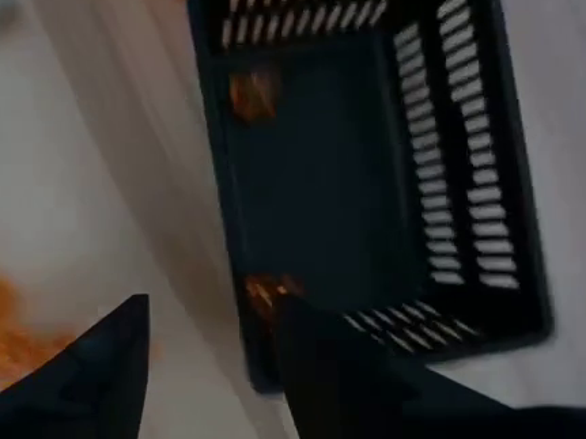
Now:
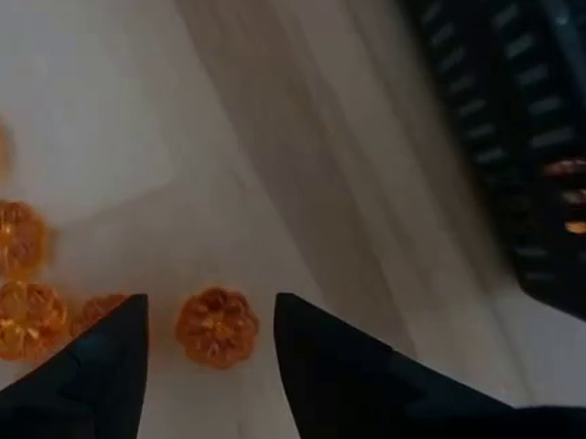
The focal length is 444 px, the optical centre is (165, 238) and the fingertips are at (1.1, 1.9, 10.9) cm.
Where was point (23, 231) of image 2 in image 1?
[1, 294]
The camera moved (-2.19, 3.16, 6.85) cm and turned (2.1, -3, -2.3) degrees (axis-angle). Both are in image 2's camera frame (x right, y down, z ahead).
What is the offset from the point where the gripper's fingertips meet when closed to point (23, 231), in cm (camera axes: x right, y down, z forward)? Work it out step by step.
Match in image 1: (1, 294)
Lens distortion: small
With the camera's turn undone = (1, 294) rotated by (-2.1, 3, 2.3) degrees = (24, 303)
Shift in y = 303 − 231 = 72 px
Pixels from centre = 303 − 238 = 65 px
Depth = (focal length × move down − pixels from centre × move ahead) / shift = (444 × 3.16 − 65 × 6.85) / 72 = (1403.04 − 445.25) / 72 = 957.79 / 72 = 13.3 cm
Right of the camera = (x − centre x) × depth / focal length = (23 − 165) × 13.3 / 444 = -4.3 cm
Down from the camera = (y − centre y) × depth / focal length = (231 − 238) × 13.3 / 444 = -0.2 cm
Offset = (right, down, depth) − fingertips = (-4.3, -0.2, 13.3) − (1.1, 1.9, 10.9) = (-5.4, -2.1, 2.4) cm
Between the fingers? no
